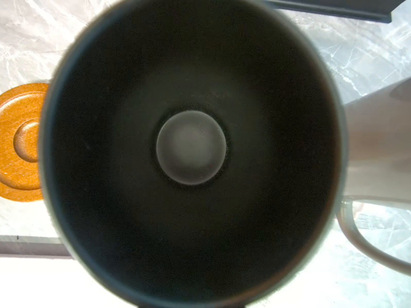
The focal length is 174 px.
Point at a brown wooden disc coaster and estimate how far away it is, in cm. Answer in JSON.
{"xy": [7, 141], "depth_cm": 16.6}
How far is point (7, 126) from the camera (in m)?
0.17
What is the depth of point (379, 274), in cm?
18.7
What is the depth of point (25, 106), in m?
0.17
